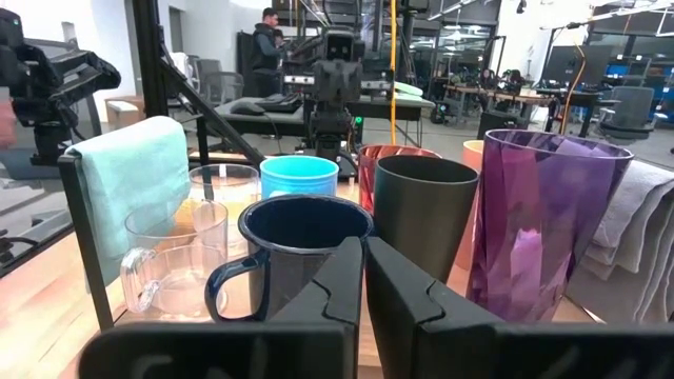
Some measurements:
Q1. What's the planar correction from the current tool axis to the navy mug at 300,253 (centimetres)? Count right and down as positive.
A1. -3.2, 5.7

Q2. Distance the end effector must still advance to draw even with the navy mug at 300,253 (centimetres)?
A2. 9.4

